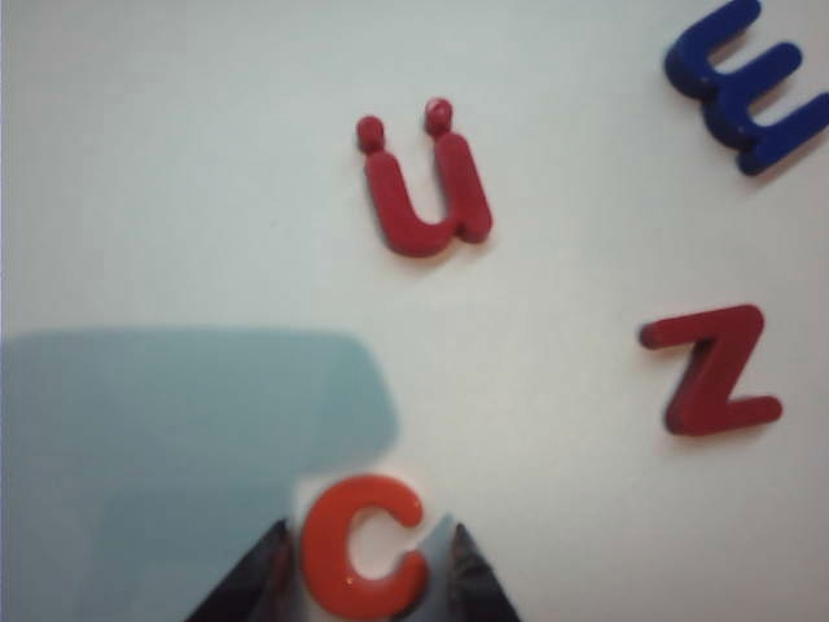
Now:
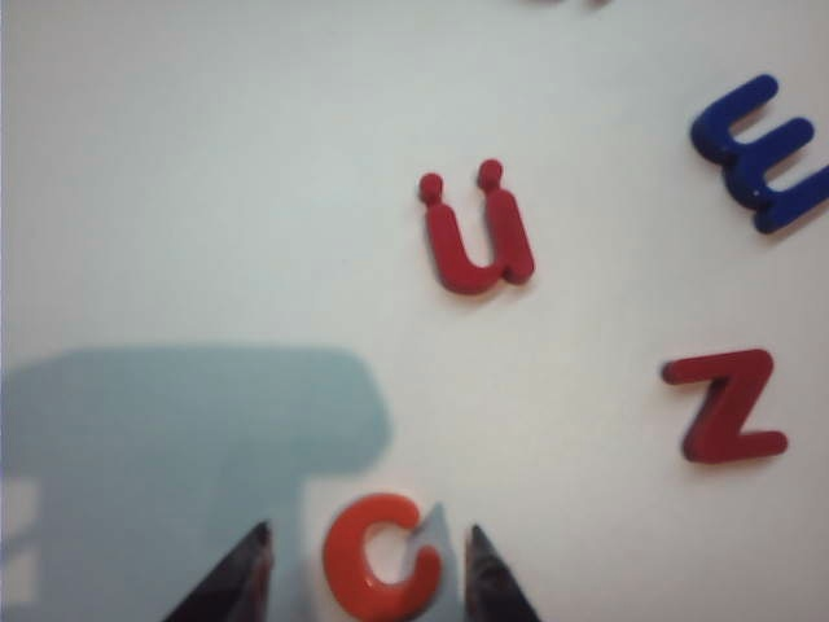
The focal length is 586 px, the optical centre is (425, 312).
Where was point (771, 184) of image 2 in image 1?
[757, 119]
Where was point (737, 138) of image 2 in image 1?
[718, 67]
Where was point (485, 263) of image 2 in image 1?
[436, 220]
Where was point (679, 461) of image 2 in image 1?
[662, 435]
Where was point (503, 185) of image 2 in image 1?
[453, 129]
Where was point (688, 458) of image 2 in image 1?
[672, 430]
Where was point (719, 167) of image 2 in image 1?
[697, 102]
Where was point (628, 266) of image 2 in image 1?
[599, 217]
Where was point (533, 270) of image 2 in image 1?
[491, 225]
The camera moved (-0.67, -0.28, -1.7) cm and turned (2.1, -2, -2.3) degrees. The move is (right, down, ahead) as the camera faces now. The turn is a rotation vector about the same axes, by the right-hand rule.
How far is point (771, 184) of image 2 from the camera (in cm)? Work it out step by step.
Same point in image 1: (757, 119)
Lens distortion: small
Without the rotation = (757, 119) rotated by (-2.1, 2, 2.3) degrees = (788, 153)
Shift in y = 153 − 184 = -31 px
Pixels from centre = 153 − 312 = -159 px
Depth = (focal length × move down − pixels from centre × move ahead) / shift = (586 × (-0.28) − (-159) × (-1.7)) / (-31) = (-164.08 − 270.3) / (-31) = -434.38 / (-31) = 14.0 cm
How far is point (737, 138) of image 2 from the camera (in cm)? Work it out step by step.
Same point in image 1: (718, 67)
Lens distortion: small
Without the rotation = (718, 67) rotated by (-2.1, 2, 2.3) degrees = (749, 100)
Shift in y = 100 − 138 = -38 px
Pixels from centre = 100 − 312 = -212 px
Depth = (focal length × move down − pixels from centre × move ahead) / shift = (586 × (-0.28) − (-212) × (-1.7)) / (-38) = (-164.08 − 360.4) / (-38) = -524.48 / (-38) = 13.8 cm
